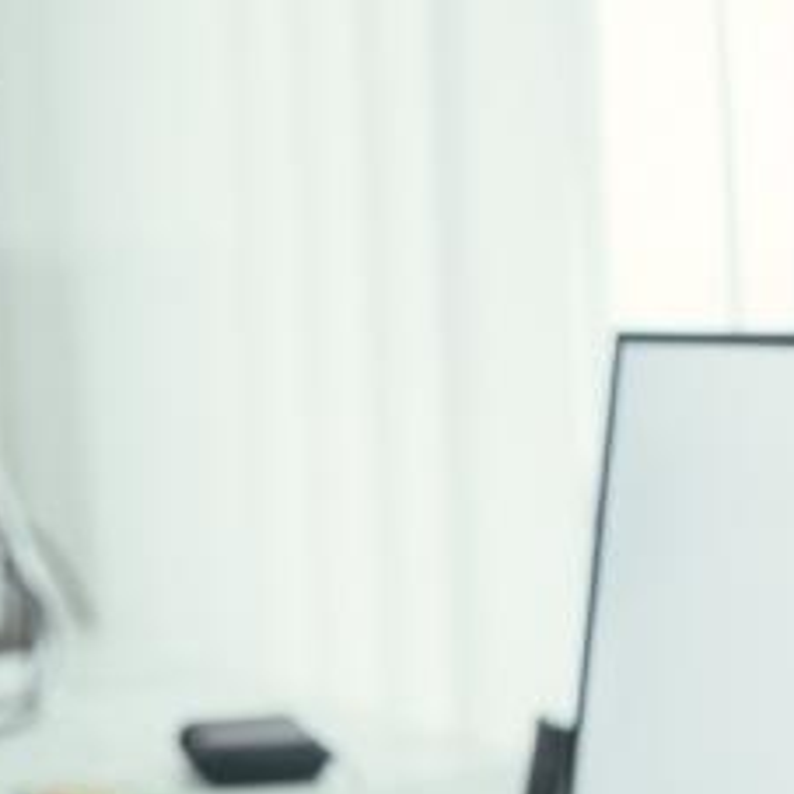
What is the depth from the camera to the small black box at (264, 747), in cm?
208.0
